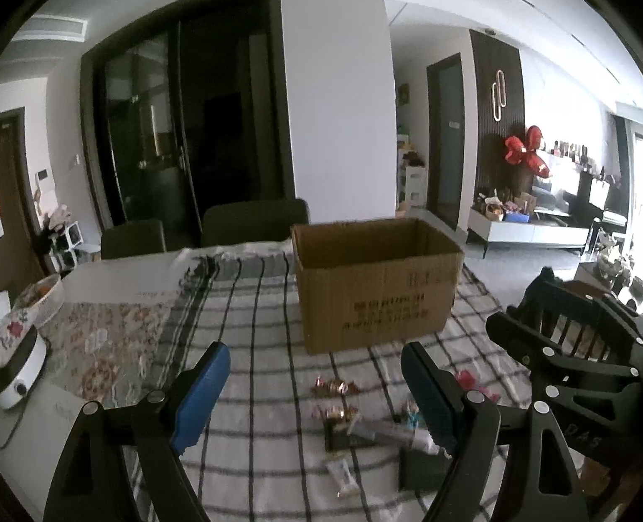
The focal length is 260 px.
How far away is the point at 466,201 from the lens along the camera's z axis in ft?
7.771

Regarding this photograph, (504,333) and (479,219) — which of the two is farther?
(479,219)

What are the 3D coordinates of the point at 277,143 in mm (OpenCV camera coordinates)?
(-255, -690, 1384)

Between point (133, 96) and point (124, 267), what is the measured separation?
1.405 m

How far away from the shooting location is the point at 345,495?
17.9 centimetres

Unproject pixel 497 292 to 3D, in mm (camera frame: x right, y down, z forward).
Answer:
(1359, 221, 1637)

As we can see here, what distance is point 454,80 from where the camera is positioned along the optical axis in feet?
7.029

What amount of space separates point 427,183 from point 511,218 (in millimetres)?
1630

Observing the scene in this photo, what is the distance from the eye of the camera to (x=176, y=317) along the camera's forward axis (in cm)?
46.0

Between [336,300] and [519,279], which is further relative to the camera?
[519,279]

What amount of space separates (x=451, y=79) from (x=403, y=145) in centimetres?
148.3

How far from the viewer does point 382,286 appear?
1.047 feet

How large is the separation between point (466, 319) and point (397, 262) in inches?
9.06

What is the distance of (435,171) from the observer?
10.417 ft

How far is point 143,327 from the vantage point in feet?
1.406

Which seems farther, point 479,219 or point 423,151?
point 423,151

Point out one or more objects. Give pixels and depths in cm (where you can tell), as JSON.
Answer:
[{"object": "bowl", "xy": [42, 291]}, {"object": "silver bar", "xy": [385, 430], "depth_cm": 23.1}, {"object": "open brown cardboard box", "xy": [377, 284], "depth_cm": 31.6}, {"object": "floral cloth", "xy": [105, 339], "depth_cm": 38.9}, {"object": "plaid tablecloth", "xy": [256, 326], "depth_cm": 43.2}, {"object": "white appliance", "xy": [13, 368]}]

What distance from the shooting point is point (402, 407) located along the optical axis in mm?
271
